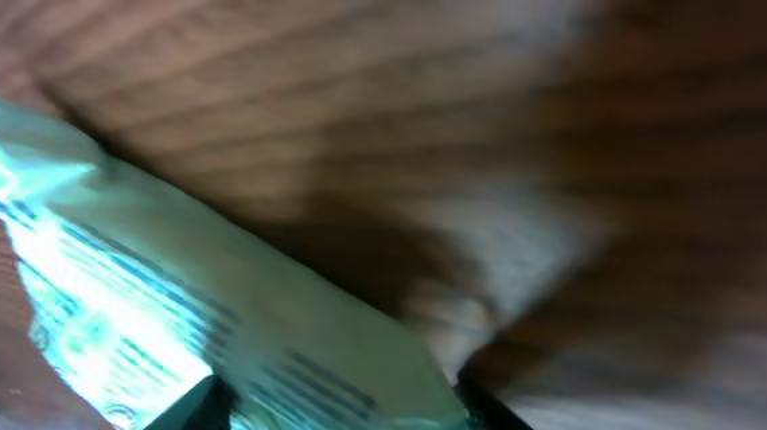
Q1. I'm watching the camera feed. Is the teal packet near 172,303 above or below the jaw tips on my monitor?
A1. above

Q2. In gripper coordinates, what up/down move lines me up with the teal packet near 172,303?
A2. up by 21 mm

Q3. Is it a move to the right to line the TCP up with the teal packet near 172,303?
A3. nope

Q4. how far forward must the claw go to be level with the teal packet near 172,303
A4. ~5 mm

